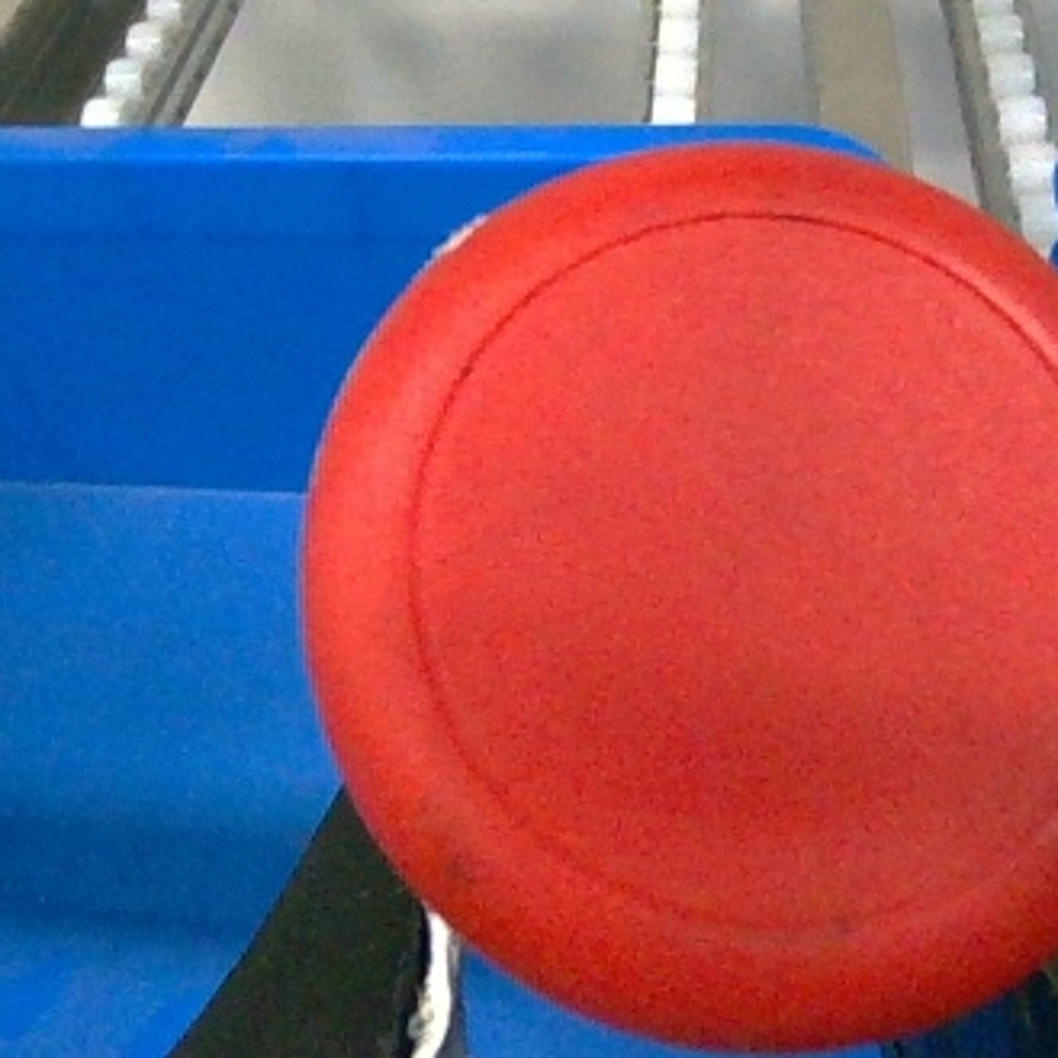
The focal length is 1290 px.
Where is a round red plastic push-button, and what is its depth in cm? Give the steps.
Position in the image: (757, 567)
Endpoints: (755, 146), (755, 1046)
Apparent size = 1046 - 146 = 900 px
Physical size ≈ 4.4 cm
Depth = focal length · physical size / apparent size = 1290 · 4.4 / 900 = 6.3 cm
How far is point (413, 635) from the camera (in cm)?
6.1
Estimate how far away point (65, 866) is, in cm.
39.4
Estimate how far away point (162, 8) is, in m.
0.771
